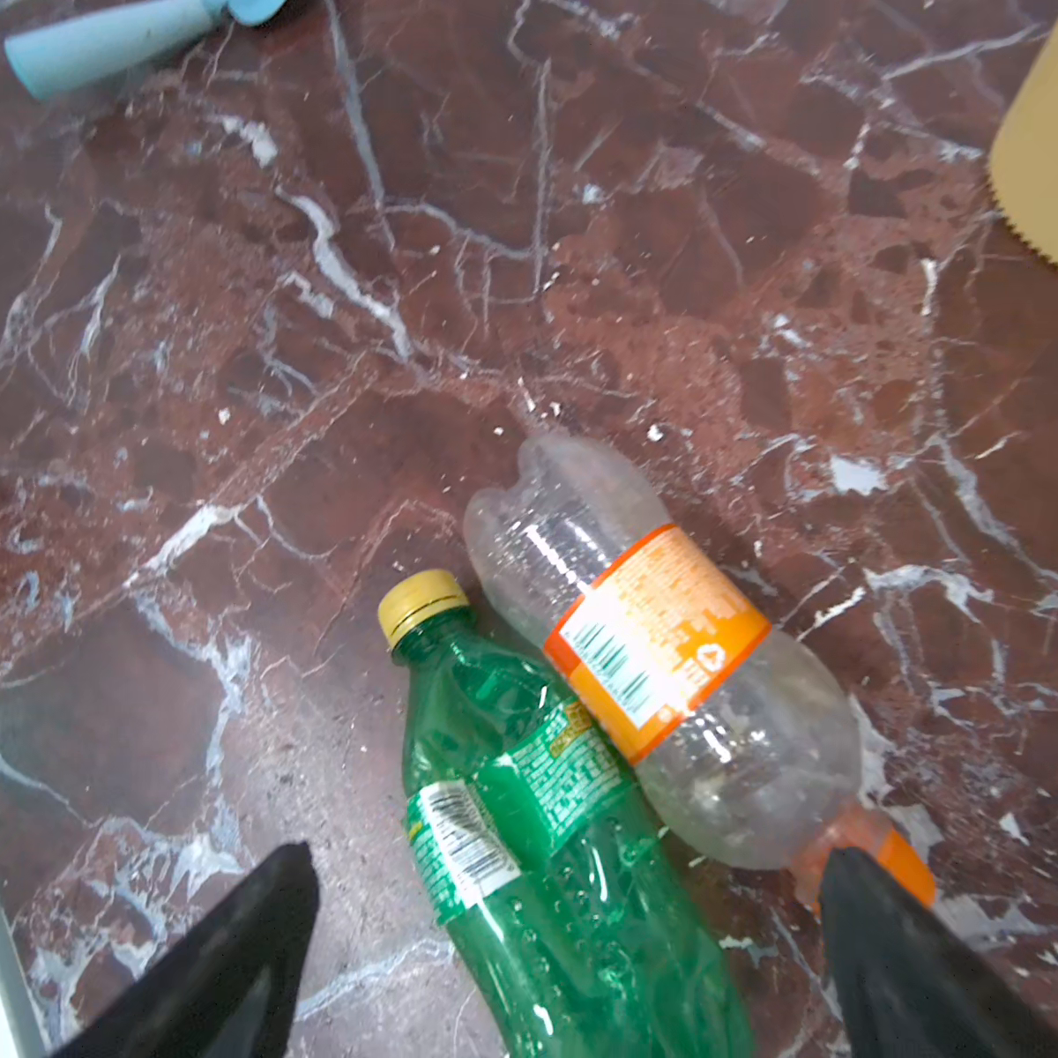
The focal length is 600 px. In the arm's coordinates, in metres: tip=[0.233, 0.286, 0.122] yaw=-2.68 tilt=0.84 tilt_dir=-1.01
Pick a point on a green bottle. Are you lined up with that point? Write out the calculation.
Green bottle: at (591, 953)
Where the gripper would land if it went straight down: (583, 832)
Offset right in the picture ≈ 0.002 m
Offset up in the picture ≈ -0.027 m
Picture right, in the arm's axes = (cos(yaw), sin(yaw)) = (cos(-2.68), sin(-2.68)) = (-0.895, -0.445)
Picture up, in the arm's axes = (-sin(yaw), cos(yaw)) = (0.445, -0.895)
Move = offset right * picture right + offset up * picture up = 0.002 * (-0.895, -0.445) + (-0.027) * (0.445, -0.895) = (-0.014, 0.023) m
Target = tip + move = (0.233, 0.286) + (-0.014, 0.023) = (0.219, 0.309) m
Distance to move = sqrt((-0.014)^2 + 0.023^2) = 0.027 m
Lined up (within 0.02 m)? 0.027 >= 0.02, so no
